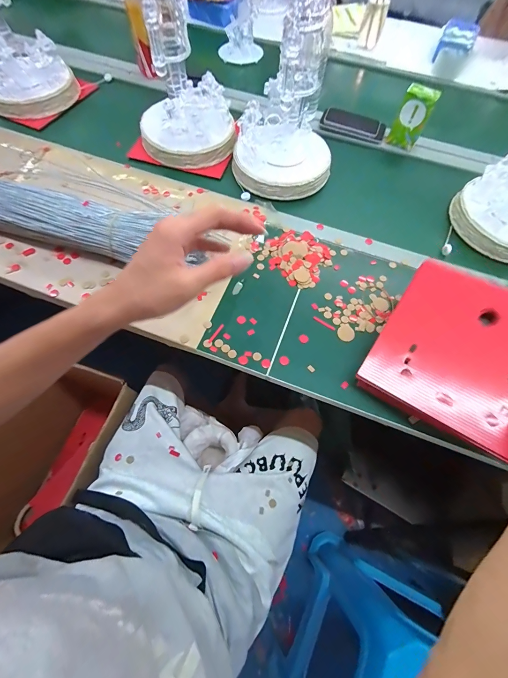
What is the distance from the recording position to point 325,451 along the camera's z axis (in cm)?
100.3

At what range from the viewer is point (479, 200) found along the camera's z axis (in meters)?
0.576

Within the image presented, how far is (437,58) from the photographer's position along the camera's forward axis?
0.858 m

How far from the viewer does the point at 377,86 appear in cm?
93.7

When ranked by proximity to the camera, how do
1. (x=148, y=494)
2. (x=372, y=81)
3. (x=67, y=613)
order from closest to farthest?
(x=67, y=613) → (x=148, y=494) → (x=372, y=81)

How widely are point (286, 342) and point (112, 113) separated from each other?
0.801 meters

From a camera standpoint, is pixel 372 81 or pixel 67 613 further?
pixel 372 81

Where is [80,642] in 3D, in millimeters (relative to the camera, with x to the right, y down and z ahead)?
(-116, 204, 198)

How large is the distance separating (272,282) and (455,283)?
11.01 inches

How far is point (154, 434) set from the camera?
1.943 ft

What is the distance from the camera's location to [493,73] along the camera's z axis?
828mm

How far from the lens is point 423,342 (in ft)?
1.399

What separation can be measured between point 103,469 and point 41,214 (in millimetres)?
466

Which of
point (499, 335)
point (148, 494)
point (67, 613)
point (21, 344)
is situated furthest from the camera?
point (148, 494)

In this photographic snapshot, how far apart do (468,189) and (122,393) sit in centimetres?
87.6

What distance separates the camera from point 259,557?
0.499 metres

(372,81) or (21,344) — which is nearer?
(21,344)

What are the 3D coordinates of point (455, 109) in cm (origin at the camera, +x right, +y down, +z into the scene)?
(63.2, -72.2, 92.6)

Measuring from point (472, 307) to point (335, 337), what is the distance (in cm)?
19.4

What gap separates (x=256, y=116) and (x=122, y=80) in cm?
47.8

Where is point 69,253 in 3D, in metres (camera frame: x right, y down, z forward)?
(-0.329, -0.152, 0.525)

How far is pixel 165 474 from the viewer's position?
550 millimetres
